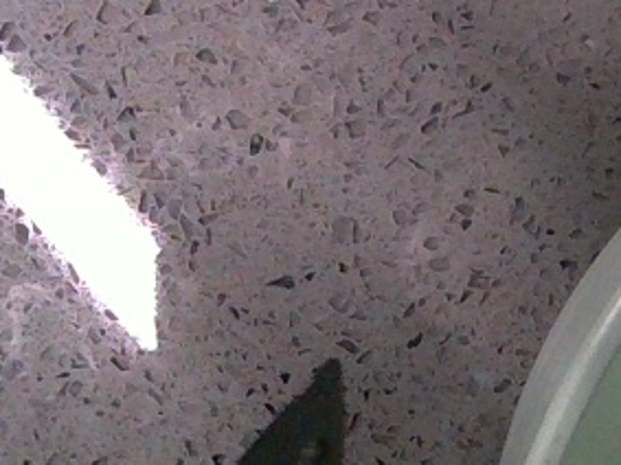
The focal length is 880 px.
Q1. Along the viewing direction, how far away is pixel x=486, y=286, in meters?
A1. 0.128m

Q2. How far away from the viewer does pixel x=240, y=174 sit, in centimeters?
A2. 12.6cm

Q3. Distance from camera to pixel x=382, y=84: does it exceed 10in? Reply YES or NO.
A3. NO

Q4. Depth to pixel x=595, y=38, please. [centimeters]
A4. 12.5cm

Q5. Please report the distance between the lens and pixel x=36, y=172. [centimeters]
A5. 12.6cm

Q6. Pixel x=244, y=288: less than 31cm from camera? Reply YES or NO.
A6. YES

